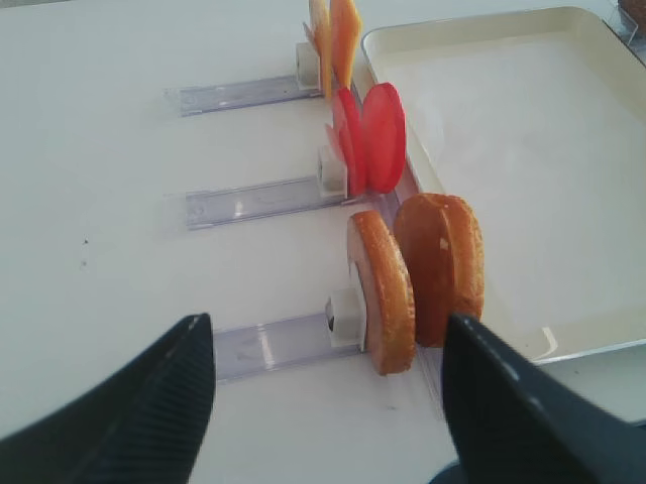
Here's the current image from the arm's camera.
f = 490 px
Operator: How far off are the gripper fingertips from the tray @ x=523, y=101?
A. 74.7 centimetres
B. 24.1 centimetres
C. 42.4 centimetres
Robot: C.
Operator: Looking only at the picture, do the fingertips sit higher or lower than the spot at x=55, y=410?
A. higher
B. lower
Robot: A.
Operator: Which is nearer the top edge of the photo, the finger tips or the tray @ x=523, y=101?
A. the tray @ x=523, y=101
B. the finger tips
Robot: A.
